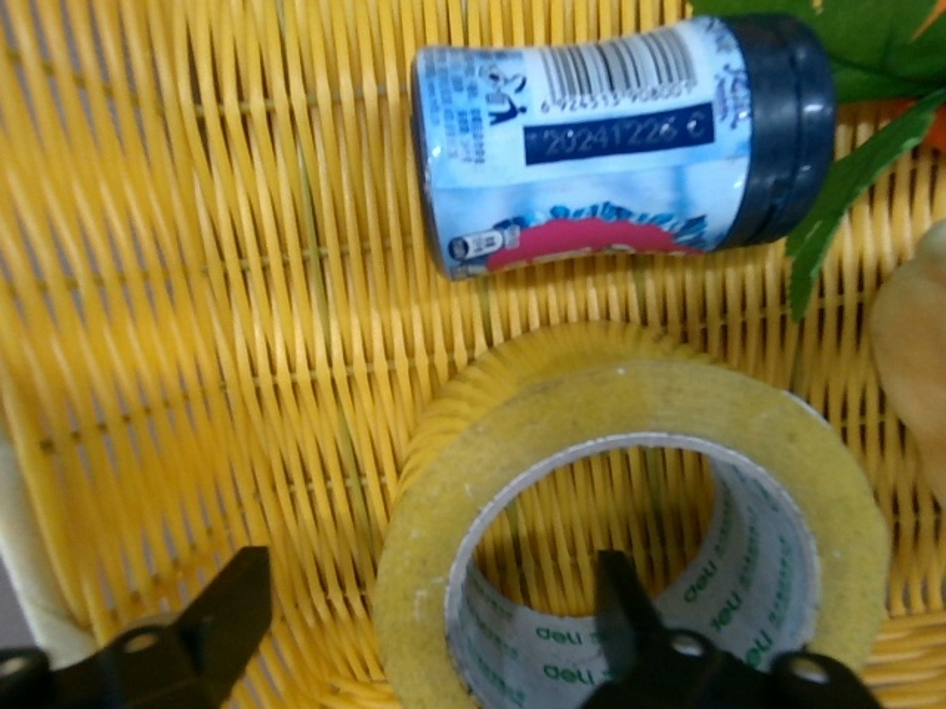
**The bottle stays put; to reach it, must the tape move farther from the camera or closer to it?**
Closer

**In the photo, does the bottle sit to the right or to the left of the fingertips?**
Right

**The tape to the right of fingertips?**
Yes

